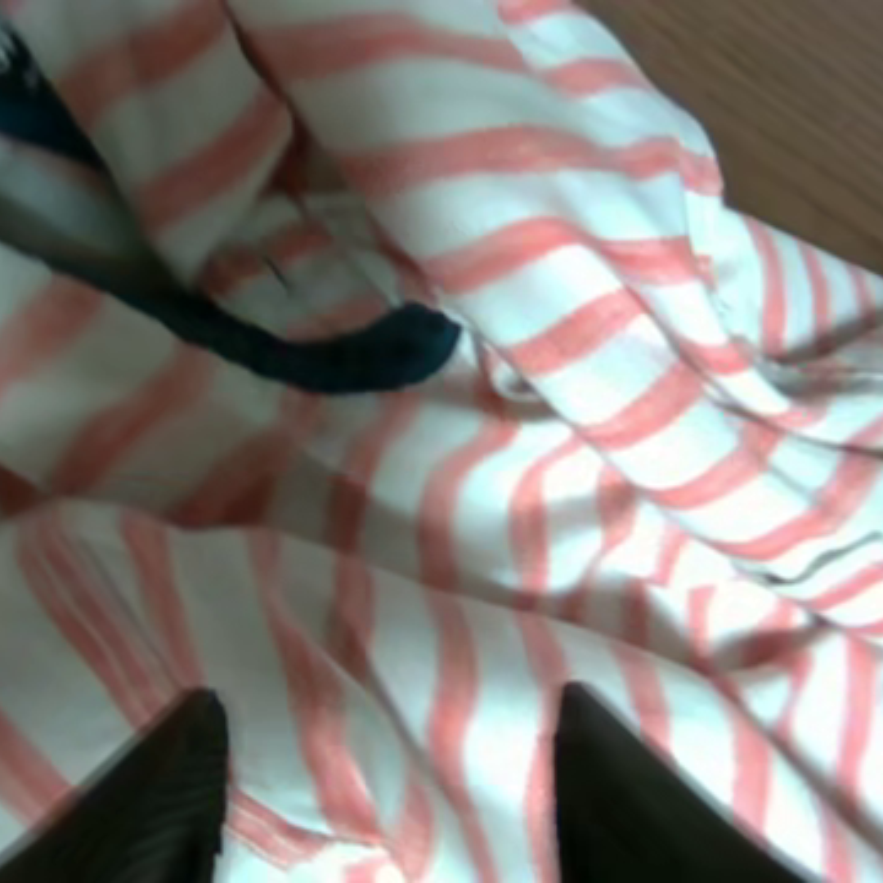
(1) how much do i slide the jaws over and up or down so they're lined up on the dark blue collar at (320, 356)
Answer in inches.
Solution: left 0.4, up 0.7
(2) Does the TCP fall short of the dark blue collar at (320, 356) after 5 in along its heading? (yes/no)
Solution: no
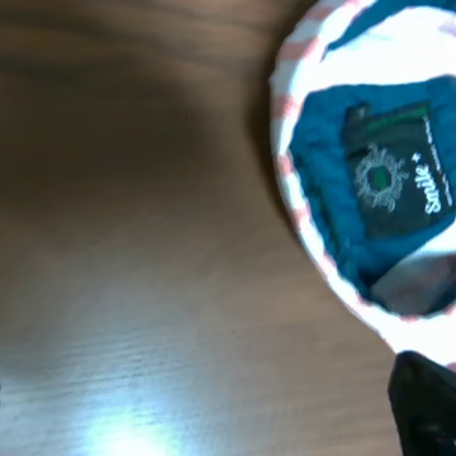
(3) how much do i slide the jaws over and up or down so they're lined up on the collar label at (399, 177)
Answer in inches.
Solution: right 4.0, up 0.3
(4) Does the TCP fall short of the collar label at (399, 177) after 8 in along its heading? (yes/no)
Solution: no
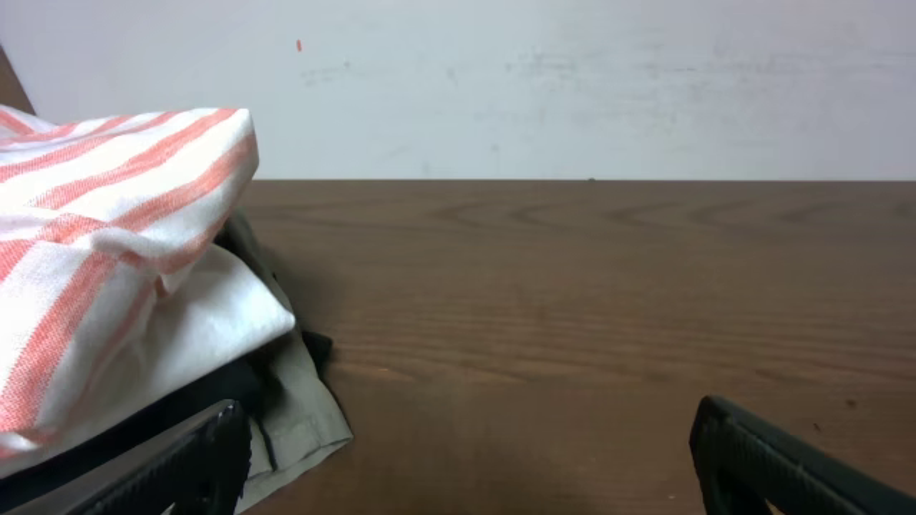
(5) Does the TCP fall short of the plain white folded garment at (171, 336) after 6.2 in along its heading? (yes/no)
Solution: no
